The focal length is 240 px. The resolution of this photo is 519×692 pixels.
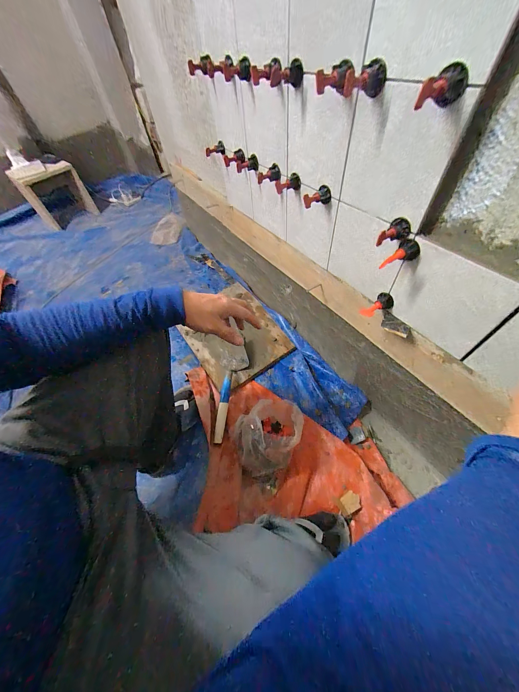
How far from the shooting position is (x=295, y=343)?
2.833ft

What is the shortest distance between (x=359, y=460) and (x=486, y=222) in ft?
1.874

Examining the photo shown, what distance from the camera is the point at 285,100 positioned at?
17.52 inches

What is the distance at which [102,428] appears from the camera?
1.556 feet

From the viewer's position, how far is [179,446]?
0.717 metres

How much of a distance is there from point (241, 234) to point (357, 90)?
1.775 ft

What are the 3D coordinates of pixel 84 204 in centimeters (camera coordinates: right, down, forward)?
(-119.3, -96.2, 163.9)

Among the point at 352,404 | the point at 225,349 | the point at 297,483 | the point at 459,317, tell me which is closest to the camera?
the point at 459,317

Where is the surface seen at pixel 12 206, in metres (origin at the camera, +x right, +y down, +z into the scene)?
(-1.601, -0.901, 1.566)

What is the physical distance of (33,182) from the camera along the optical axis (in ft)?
4.810

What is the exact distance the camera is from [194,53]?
699 mm

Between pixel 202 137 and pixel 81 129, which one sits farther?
pixel 81 129

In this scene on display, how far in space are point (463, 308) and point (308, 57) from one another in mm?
578

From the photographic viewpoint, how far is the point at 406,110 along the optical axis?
28.4cm

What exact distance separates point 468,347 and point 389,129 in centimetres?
33.1

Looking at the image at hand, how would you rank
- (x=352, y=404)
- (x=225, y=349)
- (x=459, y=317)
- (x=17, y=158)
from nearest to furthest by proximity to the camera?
(x=459, y=317) → (x=352, y=404) → (x=225, y=349) → (x=17, y=158)

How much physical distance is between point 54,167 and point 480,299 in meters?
2.174

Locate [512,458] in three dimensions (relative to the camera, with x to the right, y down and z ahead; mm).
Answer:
(191, 85, 185)

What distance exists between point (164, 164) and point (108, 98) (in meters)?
0.462

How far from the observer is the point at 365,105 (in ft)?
1.028

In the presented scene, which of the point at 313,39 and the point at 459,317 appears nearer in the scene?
the point at 459,317

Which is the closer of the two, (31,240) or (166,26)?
(166,26)

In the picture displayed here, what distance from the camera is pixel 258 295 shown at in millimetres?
992
